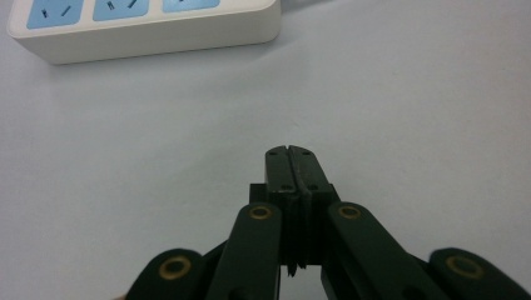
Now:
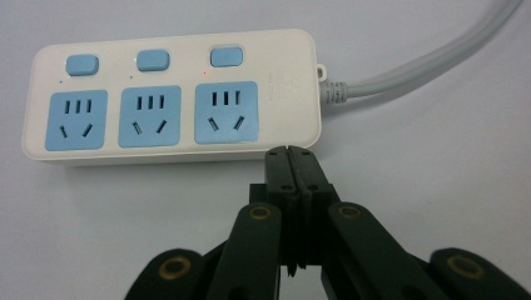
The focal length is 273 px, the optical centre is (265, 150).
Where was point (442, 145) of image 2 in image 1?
[405, 26]
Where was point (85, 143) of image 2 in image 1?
[63, 20]
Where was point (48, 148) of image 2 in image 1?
[29, 26]
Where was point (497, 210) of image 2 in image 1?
[464, 78]
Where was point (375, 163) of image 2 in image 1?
[339, 44]
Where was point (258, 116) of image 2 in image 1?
out of view
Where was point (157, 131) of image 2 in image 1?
[128, 7]
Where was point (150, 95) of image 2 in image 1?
out of view
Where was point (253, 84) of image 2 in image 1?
out of view
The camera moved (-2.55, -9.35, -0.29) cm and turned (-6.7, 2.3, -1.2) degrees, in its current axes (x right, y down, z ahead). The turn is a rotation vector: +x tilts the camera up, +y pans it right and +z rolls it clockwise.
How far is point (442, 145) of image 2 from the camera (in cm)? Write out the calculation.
In image 1: (405, 26)
Lens distortion: small
Corrected for the turn = (405, 26) rotated by (6.7, -2.3, 1.2) degrees = (403, -9)
Parallax in y = -9 - 145 = -154 px
Pixels from centre = -9 - 150 = -159 px
Depth = (focal length × move down - pixels from centre × move ahead) / parallax = (273 × (-9.35) - (-159) × (-0.29)) / (-154) = (-2552.55 - 46.11) / (-154) = -2598.66 / (-154) = 16.9 cm
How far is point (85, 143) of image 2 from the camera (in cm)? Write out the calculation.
In image 1: (63, 20)
Lens distortion: small
Corrected for the turn = (63, 20) rotated by (6.7, -2.3, 1.2) degrees = (34, -32)
Parallax in y = -32 - 143 = -175 px
Pixels from centre = -32 - 150 = -182 px
Depth = (focal length × move down - pixels from centre × move ahead) / parallax = (273 × (-9.35) - (-182) × (-0.29)) / (-175) = (-2552.55 - 52.78) / (-175) = -2605.33 / (-175) = 14.9 cm
